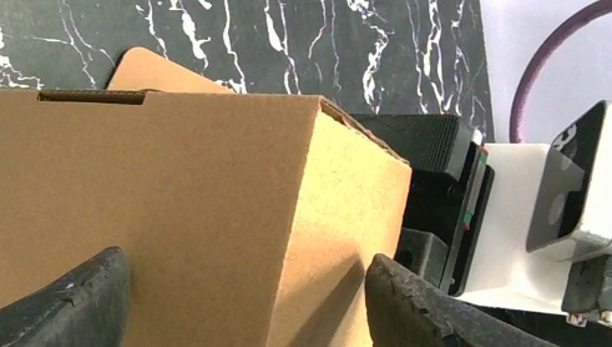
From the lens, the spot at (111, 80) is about 11.1 in away.
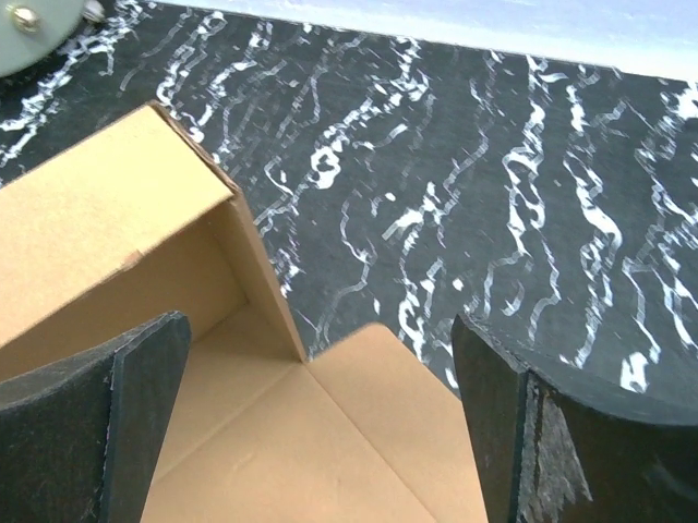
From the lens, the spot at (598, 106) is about 16.2 in away.
